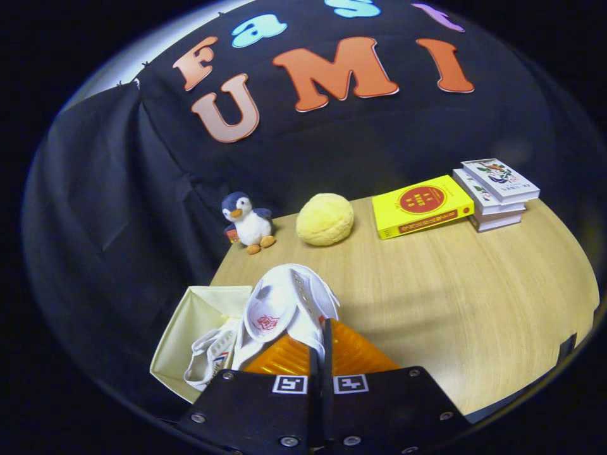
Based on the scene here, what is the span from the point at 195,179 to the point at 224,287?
0.863m

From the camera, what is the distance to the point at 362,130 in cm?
60.0

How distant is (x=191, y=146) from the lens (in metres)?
0.828

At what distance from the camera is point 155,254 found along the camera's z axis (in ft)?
2.745

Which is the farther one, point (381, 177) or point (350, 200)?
point (350, 200)

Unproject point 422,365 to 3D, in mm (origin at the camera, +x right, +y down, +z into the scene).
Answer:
(191, 261, 224)

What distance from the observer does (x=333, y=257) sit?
20.91 inches

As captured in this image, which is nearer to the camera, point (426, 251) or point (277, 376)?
point (277, 376)

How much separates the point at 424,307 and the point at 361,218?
367 mm

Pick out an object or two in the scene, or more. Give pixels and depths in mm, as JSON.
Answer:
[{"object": "round yellow plush ball", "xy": [324, 218], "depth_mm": 523}, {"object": "open storage box", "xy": [186, 328], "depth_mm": 337}, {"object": "small stuffed penguin", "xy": [248, 221], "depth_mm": 664}, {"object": "light wooden table", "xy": [446, 297], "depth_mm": 305}, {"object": "yellow book", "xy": [421, 205], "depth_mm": 479}]

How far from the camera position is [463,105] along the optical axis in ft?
1.325

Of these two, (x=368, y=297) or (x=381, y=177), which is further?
(x=381, y=177)

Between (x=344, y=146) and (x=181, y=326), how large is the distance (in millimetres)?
752

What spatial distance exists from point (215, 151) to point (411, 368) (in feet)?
3.253

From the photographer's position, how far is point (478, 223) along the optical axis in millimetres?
379

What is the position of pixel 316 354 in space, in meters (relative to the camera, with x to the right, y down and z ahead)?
(0.005, 0.076, 0.090)

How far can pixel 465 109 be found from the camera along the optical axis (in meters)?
0.410

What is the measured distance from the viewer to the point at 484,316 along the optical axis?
0.229 m
